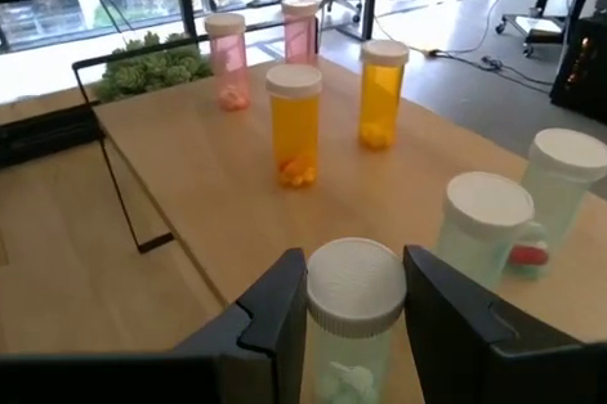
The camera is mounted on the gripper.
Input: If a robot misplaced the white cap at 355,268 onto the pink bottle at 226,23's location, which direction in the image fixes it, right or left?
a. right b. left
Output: a
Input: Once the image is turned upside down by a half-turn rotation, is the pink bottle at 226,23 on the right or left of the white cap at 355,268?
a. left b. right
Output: b
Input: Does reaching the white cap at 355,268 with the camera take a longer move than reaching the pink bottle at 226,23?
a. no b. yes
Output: a
